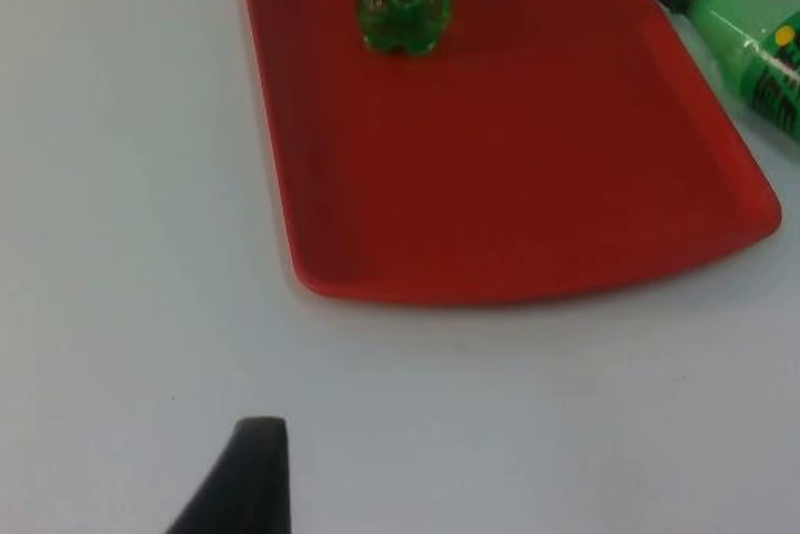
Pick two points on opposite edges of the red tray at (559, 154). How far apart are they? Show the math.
Actual span: about 25.6 cm
Edges: (268, 116), (680, 43)
Apparent span = sqrt((680 - 268)^2 + (116 - 43)^2) = 418 px
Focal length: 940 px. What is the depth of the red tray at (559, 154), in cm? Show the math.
Distance = focal length * actual span / apparent span = 940 * 25.6 / 418 = 57.6 cm
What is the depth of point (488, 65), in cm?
58.2
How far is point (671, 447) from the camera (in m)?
0.422
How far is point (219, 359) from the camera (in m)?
0.454
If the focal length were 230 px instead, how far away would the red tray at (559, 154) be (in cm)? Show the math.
Distance = focal length * actual span / apparent span = 230 * 25.6 / 418 = 14.1 cm
